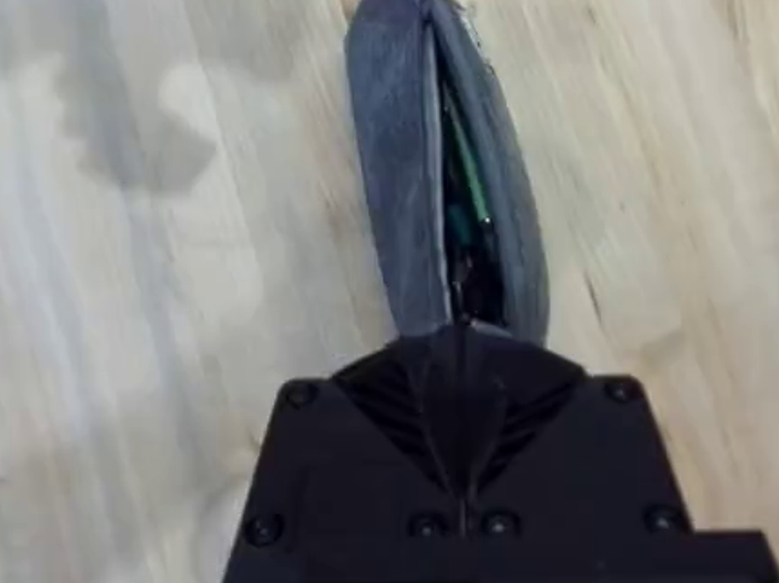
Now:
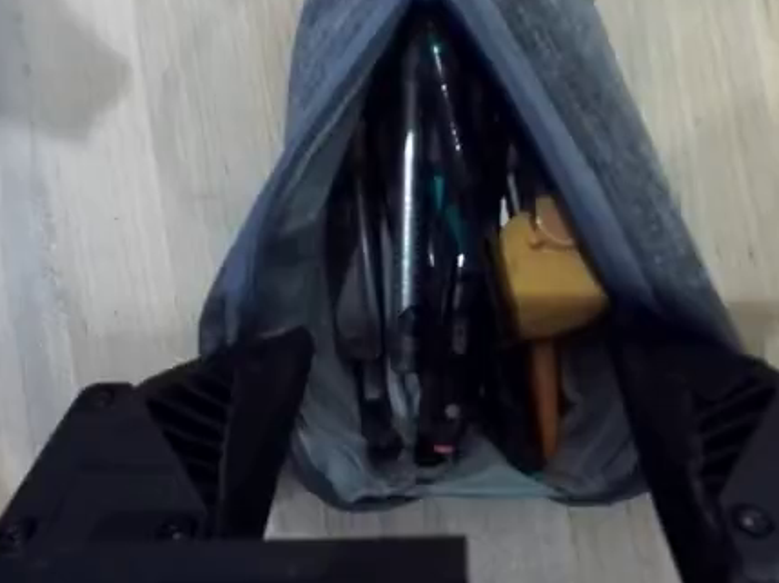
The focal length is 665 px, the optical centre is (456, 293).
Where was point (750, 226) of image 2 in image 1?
[619, 192]
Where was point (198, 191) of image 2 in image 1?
[271, 216]
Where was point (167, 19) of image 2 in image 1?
[237, 111]
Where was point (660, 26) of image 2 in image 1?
[546, 84]
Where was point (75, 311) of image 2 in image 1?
[193, 307]
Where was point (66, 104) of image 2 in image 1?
[172, 172]
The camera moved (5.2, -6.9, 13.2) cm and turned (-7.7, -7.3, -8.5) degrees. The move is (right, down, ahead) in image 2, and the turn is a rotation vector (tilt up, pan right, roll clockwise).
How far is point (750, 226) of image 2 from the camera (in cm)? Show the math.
Match in image 1: (619, 192)
Lens distortion: small
Without the rotation = (619, 192) rotated by (7.7, 7.3, 8.5) degrees = (739, 126)
Parallax in y = 126 − 226 = -100 px
Pixels from centre = 126 − 293 = -167 px
Depth = (focal length × move down − pixels from centre × move ahead) ÷ parallax = (665 × (-6.9) − (-167) × 13.2) ÷ (-100) = (-4588.5 − (-2204.4)) ÷ (-100) = -2384.1 ÷ (-100) = 23.8 cm
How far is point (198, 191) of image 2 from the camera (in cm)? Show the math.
Match in image 1: (271, 216)
Lens distortion: small
Without the rotation = (271, 216) rotated by (7.7, 7.3, 8.5) degrees = (376, 106)
Parallax in x = 376 − 198 = 178 px
Pixels from centre = 376 − 456 = -80 px
Depth = (focal length × move right − pixels from centre × move ahead) ÷ parallax = (665 × 5.2 − (-80) × 13.2) ÷ 178 = (3458 − (-1056)) ÷ 178 = 4514 ÷ 178 = 25.4 cm
